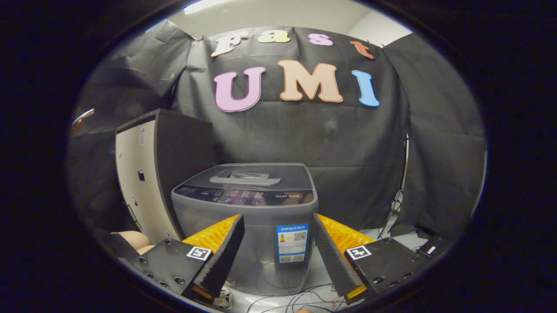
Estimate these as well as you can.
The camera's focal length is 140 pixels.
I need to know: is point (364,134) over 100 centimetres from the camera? no
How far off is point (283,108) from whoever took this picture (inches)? 25.9 inches
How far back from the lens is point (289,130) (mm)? 679 millimetres
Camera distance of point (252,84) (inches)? 24.6 inches
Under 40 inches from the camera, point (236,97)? yes
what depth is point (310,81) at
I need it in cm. 61.3 centimetres
